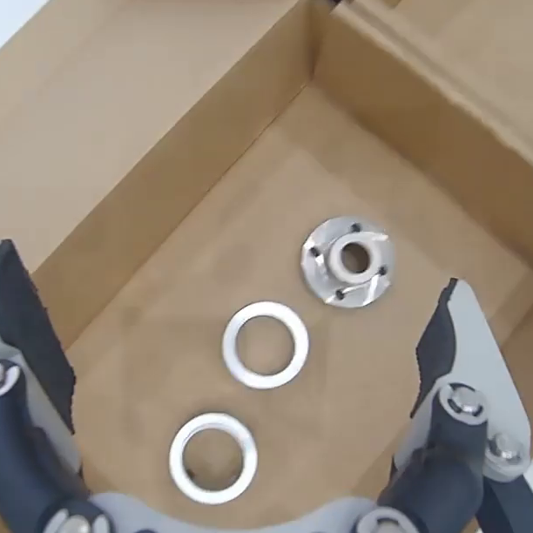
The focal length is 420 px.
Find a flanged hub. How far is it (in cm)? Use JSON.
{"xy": [347, 265], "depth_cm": 24.6}
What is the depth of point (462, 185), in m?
0.248
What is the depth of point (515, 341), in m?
0.245
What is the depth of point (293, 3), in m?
0.216
